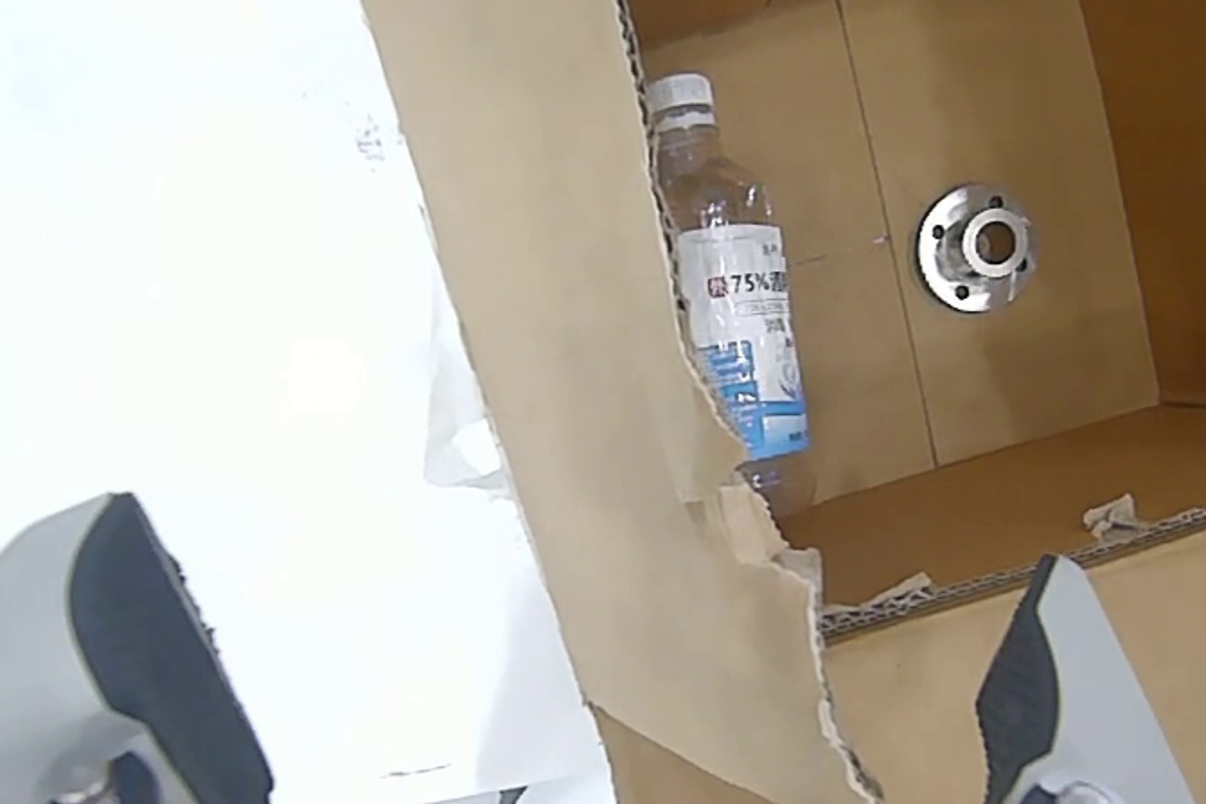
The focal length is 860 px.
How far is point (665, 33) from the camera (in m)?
0.36
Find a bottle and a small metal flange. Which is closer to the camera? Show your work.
Bottle: pixel (719, 214), depth ≈ 33.1 cm
Small metal flange: pixel (975, 240), depth ≈ 38.5 cm
Compare the depths: 33.1 < 38.5
Answer: bottle
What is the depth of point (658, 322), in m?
0.14
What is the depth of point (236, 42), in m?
0.37
